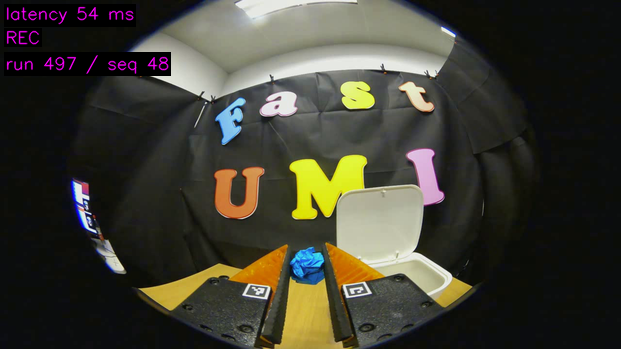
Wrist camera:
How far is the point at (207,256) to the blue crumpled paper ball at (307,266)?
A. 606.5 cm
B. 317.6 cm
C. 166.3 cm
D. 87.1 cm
D
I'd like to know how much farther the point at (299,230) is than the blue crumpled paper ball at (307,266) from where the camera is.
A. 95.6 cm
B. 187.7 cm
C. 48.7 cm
C
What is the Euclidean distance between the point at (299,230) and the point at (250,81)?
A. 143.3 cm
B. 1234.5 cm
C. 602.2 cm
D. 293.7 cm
A
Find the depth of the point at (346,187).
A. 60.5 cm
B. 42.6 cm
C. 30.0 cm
A
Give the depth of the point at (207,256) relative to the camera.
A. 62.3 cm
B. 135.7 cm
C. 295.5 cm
A
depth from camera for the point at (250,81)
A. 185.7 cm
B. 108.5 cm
B
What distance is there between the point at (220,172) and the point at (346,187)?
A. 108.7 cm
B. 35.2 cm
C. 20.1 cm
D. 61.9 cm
D
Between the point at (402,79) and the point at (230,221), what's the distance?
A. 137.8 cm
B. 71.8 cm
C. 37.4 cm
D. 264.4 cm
A
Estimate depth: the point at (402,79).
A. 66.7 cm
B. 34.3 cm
A
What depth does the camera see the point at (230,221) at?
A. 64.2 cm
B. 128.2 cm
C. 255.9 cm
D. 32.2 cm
A
